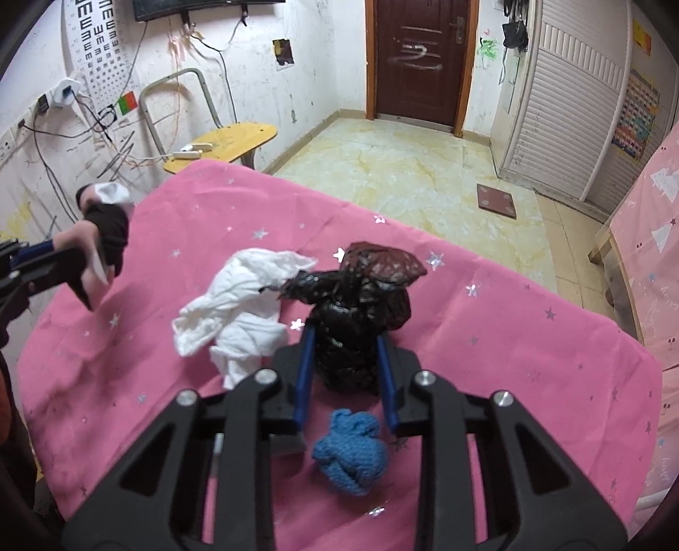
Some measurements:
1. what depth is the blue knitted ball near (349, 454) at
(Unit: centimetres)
8 centimetres
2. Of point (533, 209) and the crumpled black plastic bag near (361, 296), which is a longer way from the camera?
Point (533, 209)
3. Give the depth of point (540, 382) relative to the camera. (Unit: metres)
0.11 metres
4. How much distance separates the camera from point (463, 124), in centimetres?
190 centimetres
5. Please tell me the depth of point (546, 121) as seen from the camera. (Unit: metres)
1.08 metres
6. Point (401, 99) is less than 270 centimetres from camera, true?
Yep
